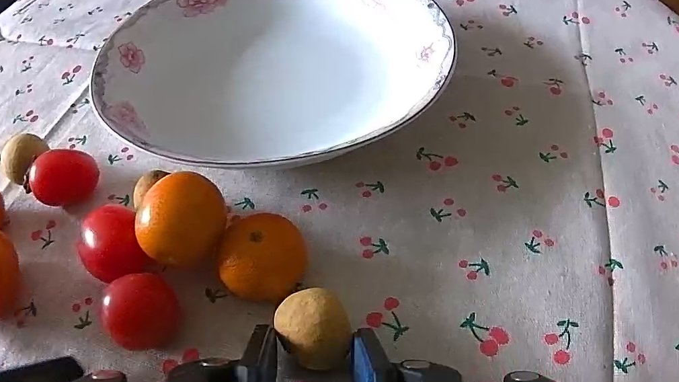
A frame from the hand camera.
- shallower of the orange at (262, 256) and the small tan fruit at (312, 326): the small tan fruit
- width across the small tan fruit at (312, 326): 2.1 cm
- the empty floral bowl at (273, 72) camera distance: 26.1 cm
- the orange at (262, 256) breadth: 3.2 cm
